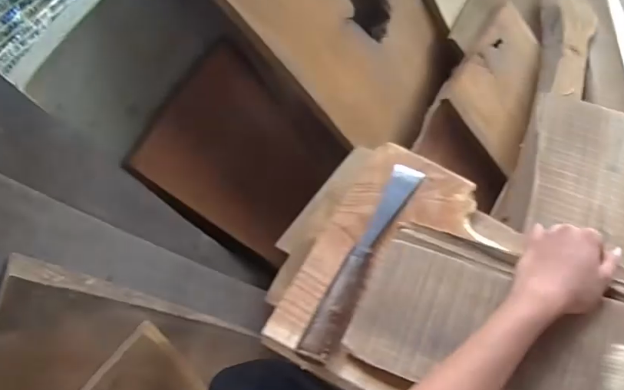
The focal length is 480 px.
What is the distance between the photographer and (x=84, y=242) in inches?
21.71

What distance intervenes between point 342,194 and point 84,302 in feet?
1.140

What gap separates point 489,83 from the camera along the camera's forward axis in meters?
0.881

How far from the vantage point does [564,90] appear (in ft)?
3.029

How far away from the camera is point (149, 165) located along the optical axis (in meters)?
0.643

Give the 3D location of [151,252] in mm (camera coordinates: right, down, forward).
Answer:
(-235, 75, 659)

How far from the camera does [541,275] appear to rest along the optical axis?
40.4 cm

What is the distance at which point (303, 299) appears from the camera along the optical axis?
52.4 cm

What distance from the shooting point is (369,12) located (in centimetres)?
75.4

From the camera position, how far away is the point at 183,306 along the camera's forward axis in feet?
2.181

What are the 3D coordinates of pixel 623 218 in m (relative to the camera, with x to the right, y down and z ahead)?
(0.492, 0.021, 0.638)

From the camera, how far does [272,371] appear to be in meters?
0.578

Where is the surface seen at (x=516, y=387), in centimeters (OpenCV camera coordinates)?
(19.1, 18.0, 39.1)
